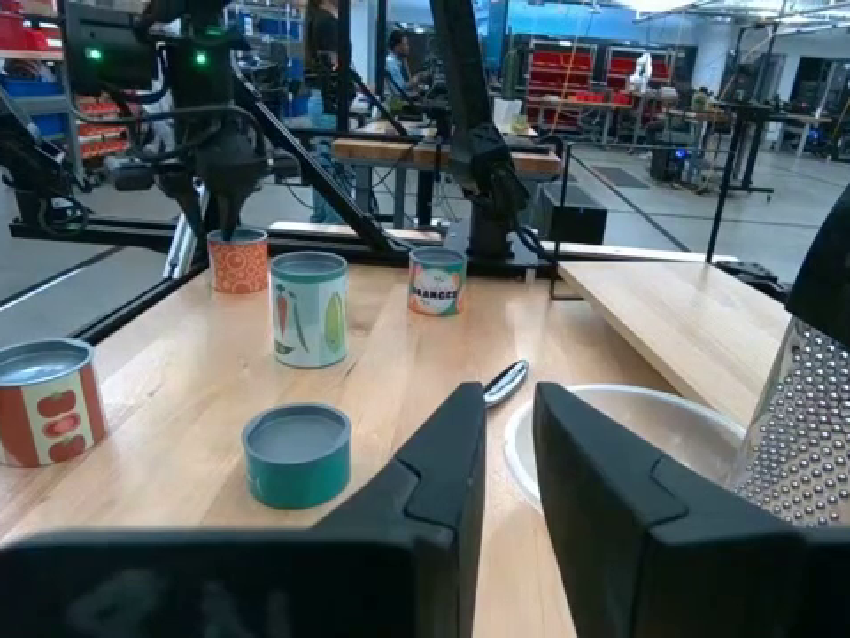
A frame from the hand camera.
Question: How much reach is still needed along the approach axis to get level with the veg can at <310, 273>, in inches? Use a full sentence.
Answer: The remaining forward travel before the fingers are even with the veg can at <310, 273> is 13.9 in.

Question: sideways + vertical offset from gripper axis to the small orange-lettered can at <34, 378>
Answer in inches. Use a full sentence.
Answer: To center the small orange-lettered can at <34, 378> on the tool axis, the gripper moves 10.5 in left and 3.9 in down.

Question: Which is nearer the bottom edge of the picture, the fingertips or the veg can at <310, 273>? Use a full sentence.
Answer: The fingertips are closer to the bottom edge than the veg can at <310, 273>.

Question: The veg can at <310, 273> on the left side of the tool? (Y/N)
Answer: Y

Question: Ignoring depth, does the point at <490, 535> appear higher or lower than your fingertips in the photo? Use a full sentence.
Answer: In the photo, the point at <490, 535> appears lower than the fingertips.

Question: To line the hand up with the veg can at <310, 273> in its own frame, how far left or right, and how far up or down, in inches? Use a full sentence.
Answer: Aligning the claw with the veg can at <310, 273> in the end effector's frame takes 5.2 in left and 2.9 in down.

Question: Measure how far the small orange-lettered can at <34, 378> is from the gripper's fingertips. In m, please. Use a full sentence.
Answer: The small orange-lettered can at <34, 378> sits 0.354 m from the gripper's fingertips.

